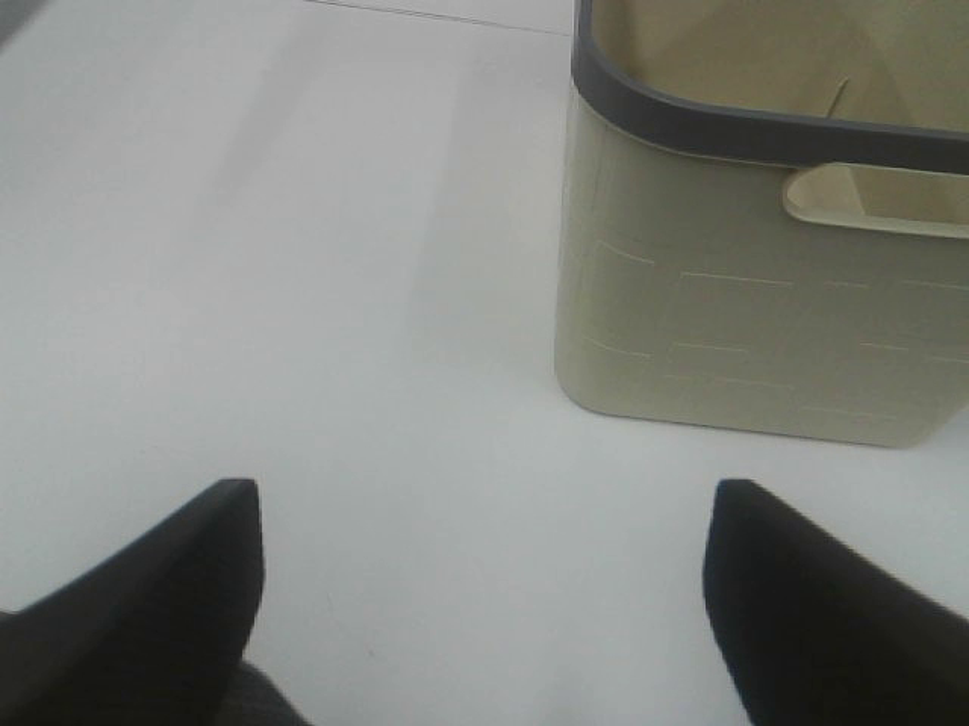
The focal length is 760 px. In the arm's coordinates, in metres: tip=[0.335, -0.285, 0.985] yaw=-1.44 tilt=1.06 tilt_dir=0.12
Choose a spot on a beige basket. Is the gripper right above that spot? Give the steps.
Beige basket: pixel (729, 301)
Spot straight below the gripper: below the picture
Gap right in the picture: about 0.113 m
Gap up in the picture: about 0.170 m
Picture right, in the arm's axes = (cos(yaw), sin(yaw)) = (cos(-1.44), sin(-1.44)) = (0.130, -0.991)
Picture up, in the arm's axes = (-sin(yaw), cos(yaw)) = (0.991, 0.130)
Move = gap right * picture right + gap up * picture up = 0.113 * (0.130, -0.991) + 0.170 * (0.991, 0.130) = (0.183, -0.090) m
New position = tip + move = (0.335, -0.285) + (0.183, -0.090) = (0.518, -0.375) m
Distance to move = sqrt(0.183^2 + (-0.090)^2) = 0.204 m
Lined up (within 0.02 m)? 0.204 >= 0.02, so no
